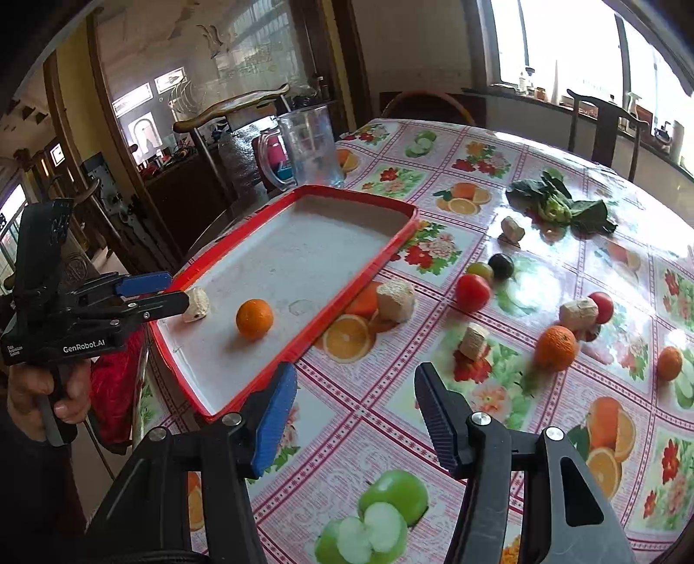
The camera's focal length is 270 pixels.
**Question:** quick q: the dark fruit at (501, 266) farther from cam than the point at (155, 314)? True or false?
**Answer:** true

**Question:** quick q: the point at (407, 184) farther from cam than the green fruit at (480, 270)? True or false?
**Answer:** true

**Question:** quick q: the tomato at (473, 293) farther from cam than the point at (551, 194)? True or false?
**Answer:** false

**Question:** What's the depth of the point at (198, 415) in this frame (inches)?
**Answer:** approx. 7.5in

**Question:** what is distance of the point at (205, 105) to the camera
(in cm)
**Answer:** approx. 252.1cm

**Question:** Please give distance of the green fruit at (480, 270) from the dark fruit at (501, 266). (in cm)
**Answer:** approx. 2.7cm

